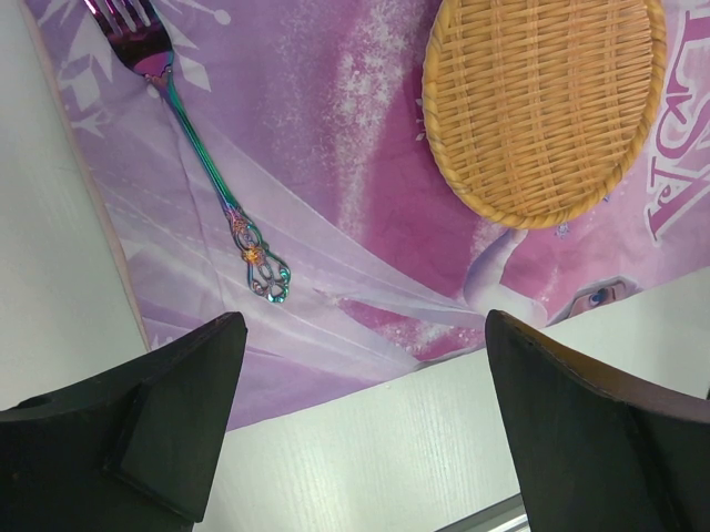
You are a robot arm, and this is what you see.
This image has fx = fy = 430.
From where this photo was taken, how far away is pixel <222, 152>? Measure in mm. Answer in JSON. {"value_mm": 233}
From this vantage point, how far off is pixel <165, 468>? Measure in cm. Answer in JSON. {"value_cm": 9.2}
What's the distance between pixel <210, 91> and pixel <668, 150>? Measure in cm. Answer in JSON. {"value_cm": 33.5}
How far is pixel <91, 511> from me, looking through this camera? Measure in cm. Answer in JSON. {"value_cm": 7.1}
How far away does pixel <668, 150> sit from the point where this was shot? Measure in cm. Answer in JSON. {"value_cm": 33.2}
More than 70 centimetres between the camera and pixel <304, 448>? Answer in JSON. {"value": false}
